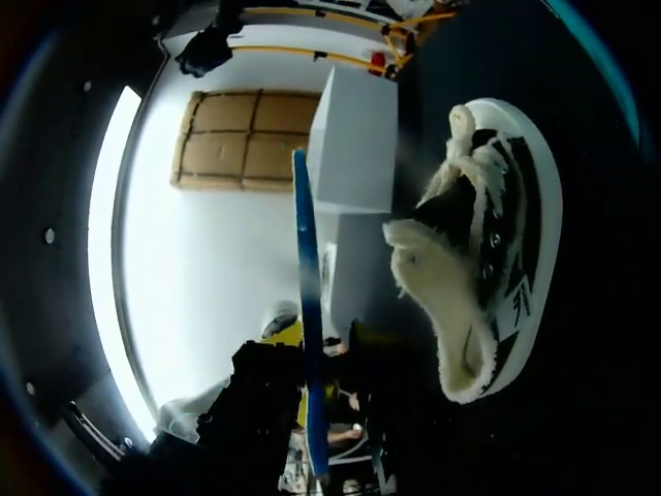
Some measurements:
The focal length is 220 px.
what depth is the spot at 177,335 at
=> ~1.434m
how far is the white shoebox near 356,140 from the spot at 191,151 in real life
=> ~1.467m
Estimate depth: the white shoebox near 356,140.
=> ~0.359m
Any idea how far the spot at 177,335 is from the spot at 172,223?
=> ~0.951m
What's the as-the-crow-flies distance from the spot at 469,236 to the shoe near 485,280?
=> ~0.025m
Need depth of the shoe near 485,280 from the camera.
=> ~0.089m
